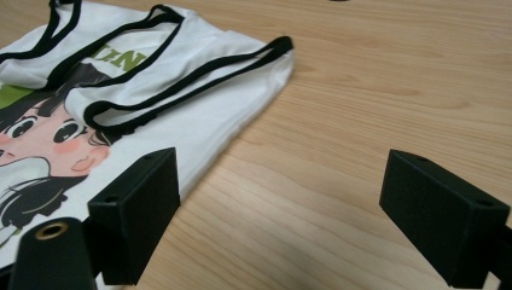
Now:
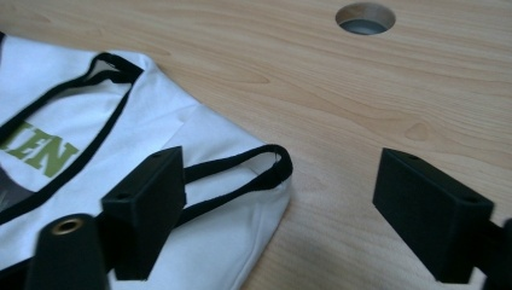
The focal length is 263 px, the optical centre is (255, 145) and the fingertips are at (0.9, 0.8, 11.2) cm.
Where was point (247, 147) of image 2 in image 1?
[261, 47]
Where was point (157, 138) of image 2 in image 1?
[201, 47]
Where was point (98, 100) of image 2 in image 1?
[154, 35]
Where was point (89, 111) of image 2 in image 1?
[148, 42]
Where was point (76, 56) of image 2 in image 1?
[136, 11]
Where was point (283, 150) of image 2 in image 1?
[286, 41]
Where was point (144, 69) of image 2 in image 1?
[186, 16]
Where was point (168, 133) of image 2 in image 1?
[209, 42]
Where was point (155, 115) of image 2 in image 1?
[199, 35]
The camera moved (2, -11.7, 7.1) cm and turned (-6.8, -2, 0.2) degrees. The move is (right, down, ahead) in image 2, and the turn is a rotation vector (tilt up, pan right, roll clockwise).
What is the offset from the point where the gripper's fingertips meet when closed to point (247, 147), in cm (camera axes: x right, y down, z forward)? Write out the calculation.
Match in image 1: (261, 47)
Lens distortion: small
With the camera's turn undone = (261, 47) rotated by (6.8, 2, -0.2) degrees = (270, 9)
Parallax in y = 9 - 147 = -138 px
Pixels from centre = 9 - 145 = -136 px
Depth = (focal length · move down - pixels from centre · move ahead) / parallax = (263 · (-11.7) - (-136) · 7.1) / (-138) = (-3077.1 - (-965.6)) / (-138) = -2111.5 / (-138) = 15.3 cm
Right of the camera = (x - centre x) · depth / focal length = (247 - 255) · 15.3 / 263 = -0.5 cm
Down from the camera = (y - centre y) · depth / focal length = (147 - 145) · 15.3 / 263 = 0.1 cm
From the fingertips = (right, down, depth) - fingertips = (-0.5, 0.1, 15.3) - (0.9, 0.8, 11.2) = (-1.4, -0.7, 4.1) cm
Between the fingers? no
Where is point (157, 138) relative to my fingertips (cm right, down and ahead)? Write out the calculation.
Match in image 1: (201, 47)
Lens distortion: small
With the camera's turn undone = (201, 47) rotated by (6.8, 2, -0.2) degrees = (207, 11)
Parallax in y = 11 - 138 = -127 px
Pixels from centre = 11 - 145 = -134 px
Depth = (focal length · move down - pixels from centre · move ahead) / parallax = (263 · (-11.7) - (-134) · 7.1) / (-127) = (-3077.1 - (-951.4)) / (-127) = -2125.7 / (-127) = 16.7 cm
Right of the camera = (x - centre x) · depth / focal length = (157 - 255) · 16.7 / 263 = -6.2 cm
Down from the camera = (y - centre y) · depth / focal length = (138 - 145) · 16.7 / 263 = -0.4 cm
From the fingertips = (right, down, depth) - fingertips = (-6.2, -0.4, 16.7) - (0.9, 0.8, 11.2) = (-7.1, -1.2, 5.5) cm
Between the fingers? no
